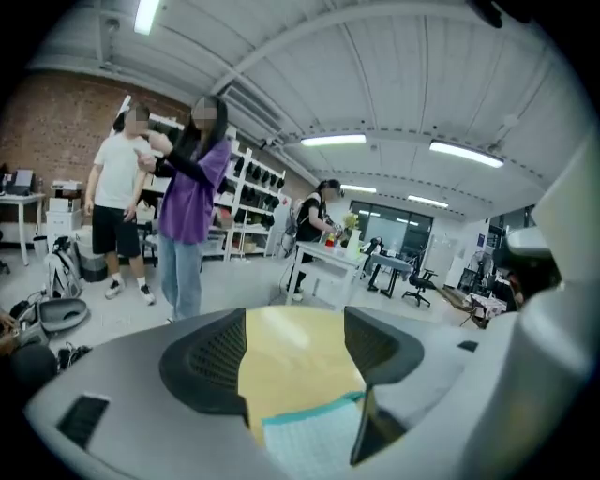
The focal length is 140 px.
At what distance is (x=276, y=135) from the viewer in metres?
2.499

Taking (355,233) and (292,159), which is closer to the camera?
(355,233)

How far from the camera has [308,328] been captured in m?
0.343

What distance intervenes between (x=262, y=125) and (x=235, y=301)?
2934 mm

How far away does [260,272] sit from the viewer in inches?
92.73

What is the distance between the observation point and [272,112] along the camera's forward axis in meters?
2.039

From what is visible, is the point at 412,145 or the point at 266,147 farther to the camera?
the point at 266,147

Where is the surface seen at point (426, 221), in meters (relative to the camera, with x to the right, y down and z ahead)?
(4.690, -0.691, 4.171)

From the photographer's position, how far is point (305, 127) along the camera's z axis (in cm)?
247.2

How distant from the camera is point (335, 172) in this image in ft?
14.469

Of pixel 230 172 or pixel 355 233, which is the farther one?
pixel 230 172

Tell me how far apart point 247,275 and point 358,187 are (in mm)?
4138

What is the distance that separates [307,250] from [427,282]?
108.46 inches

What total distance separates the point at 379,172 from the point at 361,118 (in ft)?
6.987

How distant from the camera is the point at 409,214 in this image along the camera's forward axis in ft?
14.572

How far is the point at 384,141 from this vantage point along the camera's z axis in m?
1.939

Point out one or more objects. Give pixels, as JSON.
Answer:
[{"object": "pouch", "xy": [314, 440]}]

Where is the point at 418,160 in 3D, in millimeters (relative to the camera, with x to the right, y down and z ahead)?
(2574, -1713, 2267)
